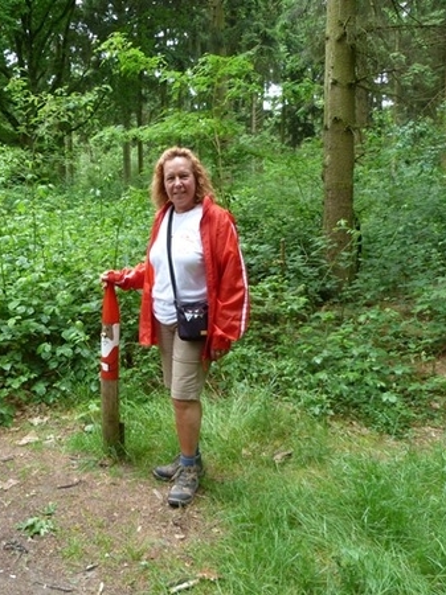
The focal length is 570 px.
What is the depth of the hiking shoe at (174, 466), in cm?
302.5
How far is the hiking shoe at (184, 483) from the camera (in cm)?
283.7
